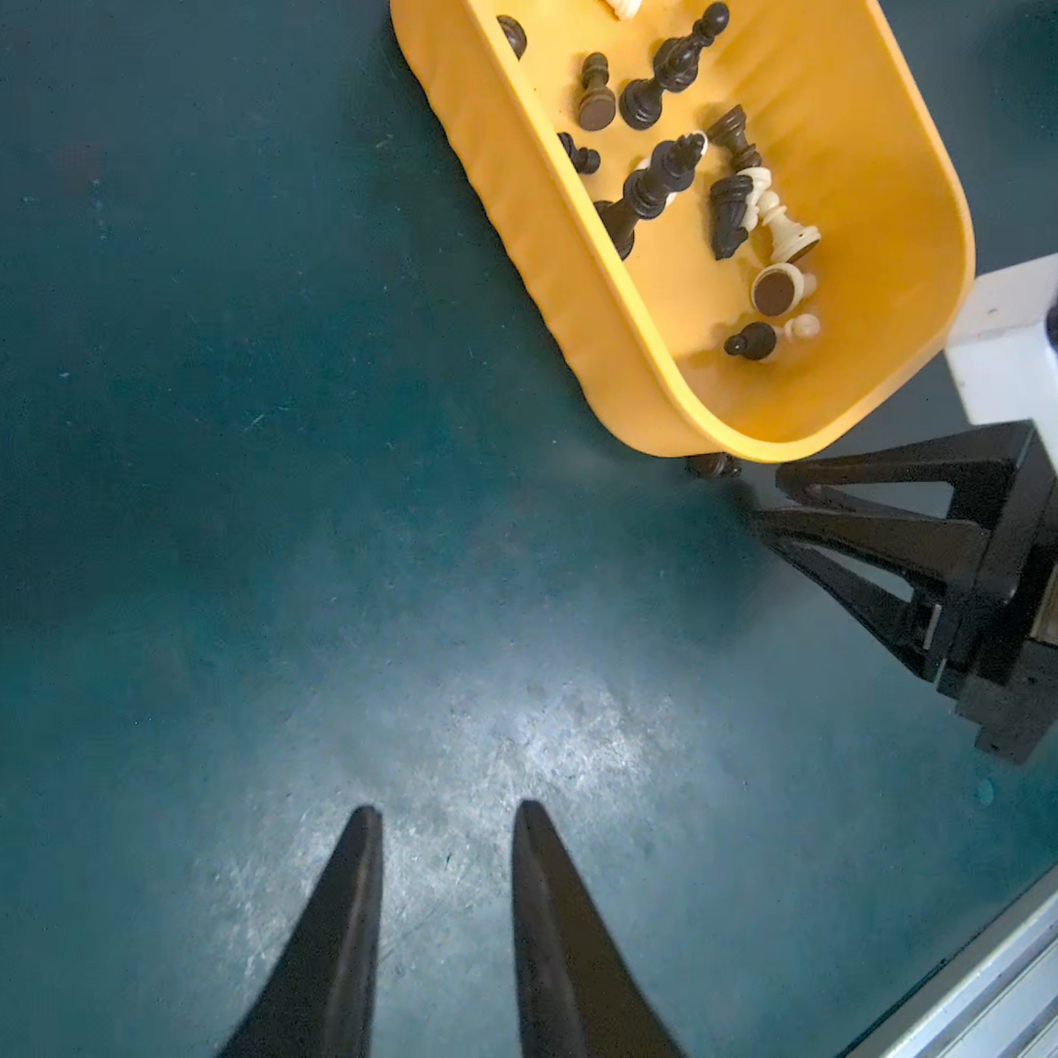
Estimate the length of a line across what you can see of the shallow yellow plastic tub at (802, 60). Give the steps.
Real size ≈ 16.4 cm
Edges: (519, 270), (906, 69)
Size in pixels = √((906 − 519)² + (270 − 69)²) = 436 px
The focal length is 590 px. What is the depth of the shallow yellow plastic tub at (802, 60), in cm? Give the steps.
Depth = focal length × real size ÷ size in pixels = 590 × 16.4 ÷ 436 = 22.2 cm
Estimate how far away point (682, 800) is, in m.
0.245
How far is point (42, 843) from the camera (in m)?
0.178
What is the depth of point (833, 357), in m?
0.251
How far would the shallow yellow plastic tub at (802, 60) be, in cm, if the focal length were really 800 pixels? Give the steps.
Depth = focal length × real size ÷ size in pixels = 800 × 16.4 ÷ 436 = 30.1 cm
